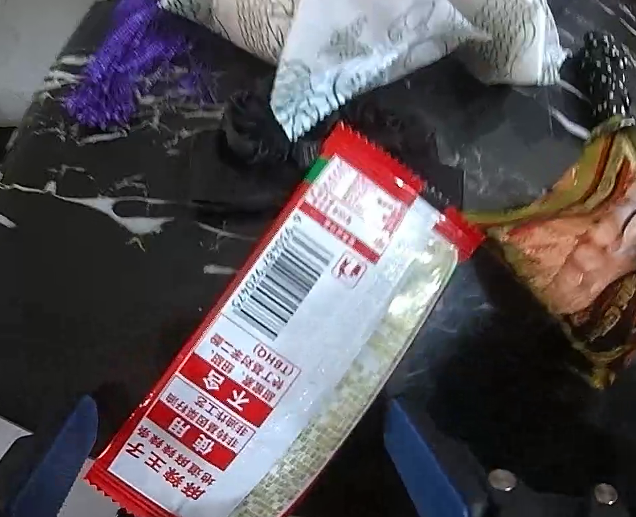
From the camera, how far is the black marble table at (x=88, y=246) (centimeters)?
Somewhere near 12.0 cm.

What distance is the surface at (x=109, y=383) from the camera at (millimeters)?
It's 112 mm away.

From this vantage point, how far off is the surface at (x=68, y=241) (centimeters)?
It's 11.9 cm away.

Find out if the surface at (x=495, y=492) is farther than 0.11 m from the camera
nope

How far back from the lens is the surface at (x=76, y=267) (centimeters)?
Close to 11.8 cm.

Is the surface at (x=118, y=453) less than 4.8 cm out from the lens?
nope

